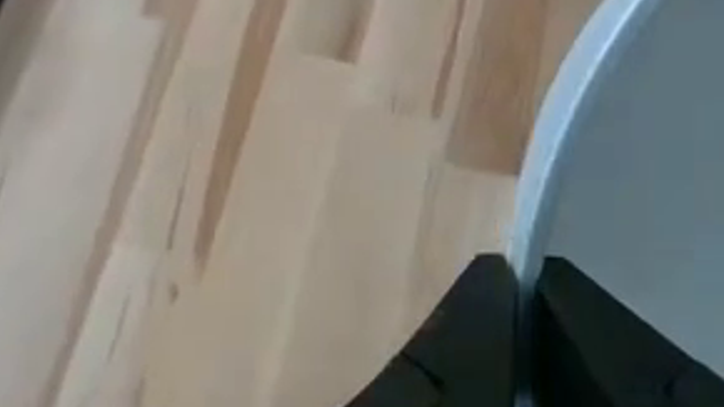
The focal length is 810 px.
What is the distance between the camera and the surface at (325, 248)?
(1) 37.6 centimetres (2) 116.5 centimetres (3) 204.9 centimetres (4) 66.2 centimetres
1
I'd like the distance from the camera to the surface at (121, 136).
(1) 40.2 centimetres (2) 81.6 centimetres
1
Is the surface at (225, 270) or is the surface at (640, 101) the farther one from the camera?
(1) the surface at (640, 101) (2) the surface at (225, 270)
2
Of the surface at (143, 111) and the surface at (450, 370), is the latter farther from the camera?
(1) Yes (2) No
2
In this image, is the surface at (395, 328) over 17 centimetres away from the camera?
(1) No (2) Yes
2
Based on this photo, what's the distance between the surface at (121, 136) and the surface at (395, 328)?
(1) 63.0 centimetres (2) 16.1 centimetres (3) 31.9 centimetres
2
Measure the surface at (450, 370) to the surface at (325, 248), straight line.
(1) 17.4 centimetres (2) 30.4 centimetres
2
